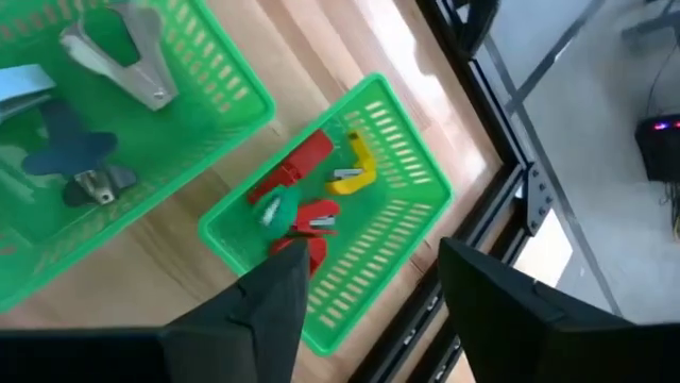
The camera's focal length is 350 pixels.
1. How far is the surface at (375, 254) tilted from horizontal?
76°.
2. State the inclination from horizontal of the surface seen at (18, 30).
68°.
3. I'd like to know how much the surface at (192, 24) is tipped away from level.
78°.
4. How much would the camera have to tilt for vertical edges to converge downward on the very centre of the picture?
31°.
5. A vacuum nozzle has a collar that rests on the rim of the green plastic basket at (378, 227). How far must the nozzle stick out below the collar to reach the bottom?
5.3 cm.
